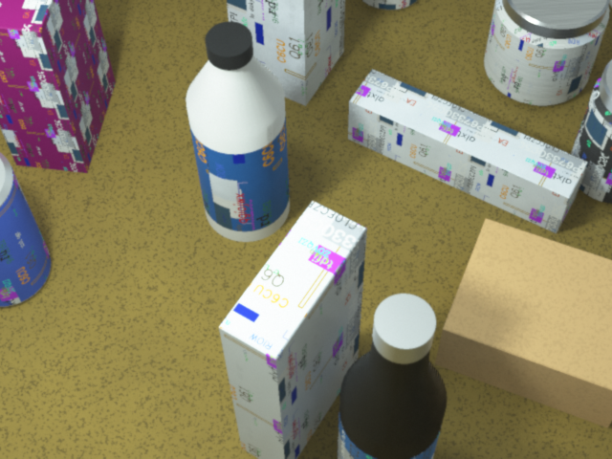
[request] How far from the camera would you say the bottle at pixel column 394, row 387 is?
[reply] 0.528m
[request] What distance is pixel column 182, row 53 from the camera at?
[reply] 0.896m
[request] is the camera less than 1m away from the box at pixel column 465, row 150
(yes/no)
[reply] Yes
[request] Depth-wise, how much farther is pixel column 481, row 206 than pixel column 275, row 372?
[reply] 0.257m
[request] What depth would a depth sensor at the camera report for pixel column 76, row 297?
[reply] 0.769m
